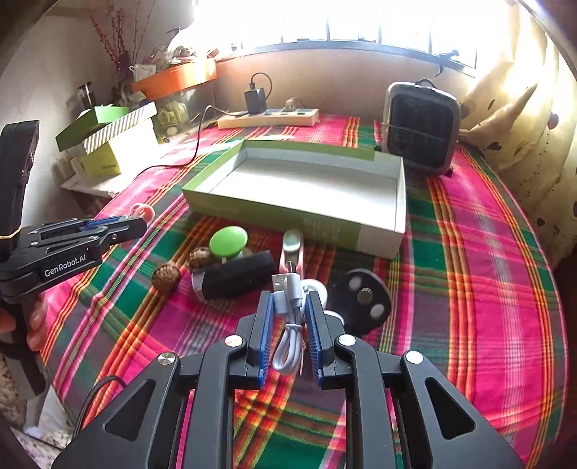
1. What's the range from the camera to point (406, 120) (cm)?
24.7 cm
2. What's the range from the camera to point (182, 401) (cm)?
5.6 cm
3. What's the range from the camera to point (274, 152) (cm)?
32.2 cm
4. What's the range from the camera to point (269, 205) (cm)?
20.0 cm
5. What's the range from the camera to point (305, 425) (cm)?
10.6 cm
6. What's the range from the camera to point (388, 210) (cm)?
23.0 cm
